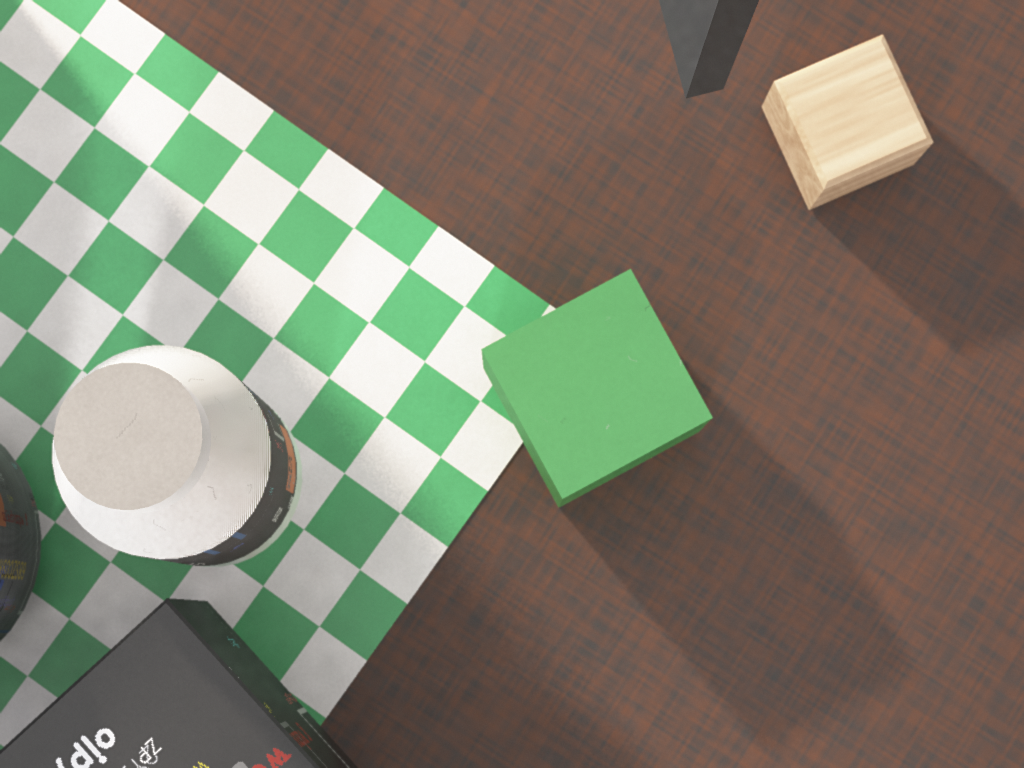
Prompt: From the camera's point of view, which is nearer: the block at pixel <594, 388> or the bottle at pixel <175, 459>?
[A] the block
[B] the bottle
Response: B

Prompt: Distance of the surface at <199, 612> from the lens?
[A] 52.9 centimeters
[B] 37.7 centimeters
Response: A

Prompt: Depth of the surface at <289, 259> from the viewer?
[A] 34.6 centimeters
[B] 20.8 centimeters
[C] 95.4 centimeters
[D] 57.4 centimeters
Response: D

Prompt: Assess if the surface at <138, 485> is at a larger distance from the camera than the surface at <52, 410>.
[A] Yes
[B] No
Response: B

